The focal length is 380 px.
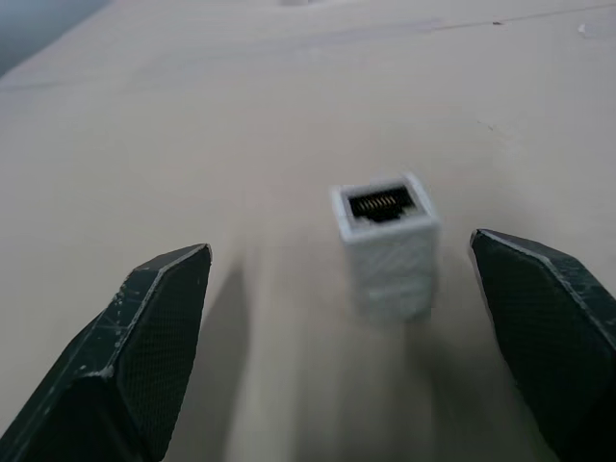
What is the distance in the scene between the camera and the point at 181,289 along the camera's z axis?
7.9cm

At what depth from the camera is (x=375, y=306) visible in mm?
95

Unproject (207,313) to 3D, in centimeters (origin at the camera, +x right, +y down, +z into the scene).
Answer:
(-2.9, 2.3, 10.8)

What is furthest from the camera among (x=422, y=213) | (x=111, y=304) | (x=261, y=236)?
(x=261, y=236)

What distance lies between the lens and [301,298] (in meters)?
0.106

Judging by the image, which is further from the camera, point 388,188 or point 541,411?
point 388,188

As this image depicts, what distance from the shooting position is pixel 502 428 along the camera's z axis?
0.075 meters

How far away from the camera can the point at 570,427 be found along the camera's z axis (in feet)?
0.206

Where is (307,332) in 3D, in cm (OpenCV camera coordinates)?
(0.0, 2.6, 9.9)

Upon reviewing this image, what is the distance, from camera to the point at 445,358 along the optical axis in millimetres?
89

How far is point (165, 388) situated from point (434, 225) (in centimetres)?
6.3

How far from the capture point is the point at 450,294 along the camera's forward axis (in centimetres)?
10.0

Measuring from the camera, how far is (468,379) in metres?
0.084

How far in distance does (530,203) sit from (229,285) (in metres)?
0.094

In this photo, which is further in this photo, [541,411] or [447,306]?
[447,306]

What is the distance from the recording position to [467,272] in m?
0.103

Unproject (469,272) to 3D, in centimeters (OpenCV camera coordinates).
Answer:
(4.4, 1.1, 10.3)

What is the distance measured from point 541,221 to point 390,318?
5.4 centimetres

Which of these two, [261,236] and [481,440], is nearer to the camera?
[481,440]

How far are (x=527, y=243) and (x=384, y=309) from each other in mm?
36

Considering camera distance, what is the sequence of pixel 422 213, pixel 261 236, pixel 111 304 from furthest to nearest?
pixel 261 236
pixel 422 213
pixel 111 304

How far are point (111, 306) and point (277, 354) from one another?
0.045m

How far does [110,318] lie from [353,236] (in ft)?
0.163
